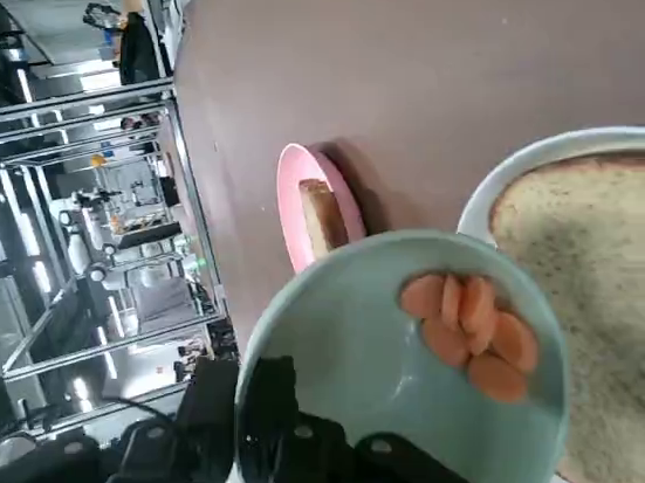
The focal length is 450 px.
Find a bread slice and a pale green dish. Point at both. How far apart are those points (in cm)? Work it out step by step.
Bread slice: at (568, 221), depth: about 16.3 cm
Pale green dish: at (368, 374), depth: about 18.0 cm
Gap across the image: about 9.2 cm
Depth gap = 18.0 - 16.3 = 1.7 cm
Straight-line distance = sqrt(gap across the image^2 + depth gap^2) = sqrt(9.2^2 + 1.7^2) = 9.4 cm
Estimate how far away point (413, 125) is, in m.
0.281
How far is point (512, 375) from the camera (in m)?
0.155
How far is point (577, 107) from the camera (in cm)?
17.2
